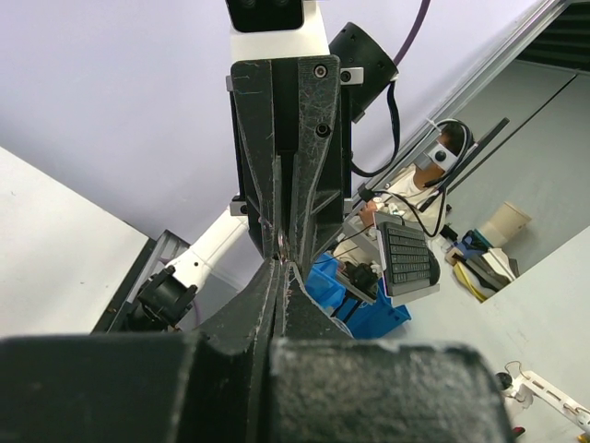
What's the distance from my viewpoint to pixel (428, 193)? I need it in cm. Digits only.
65.7

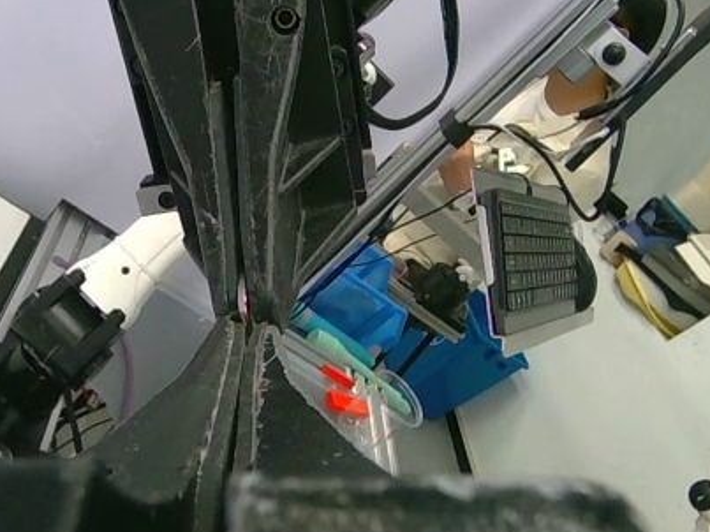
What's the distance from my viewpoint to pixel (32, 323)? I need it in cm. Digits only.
53.3

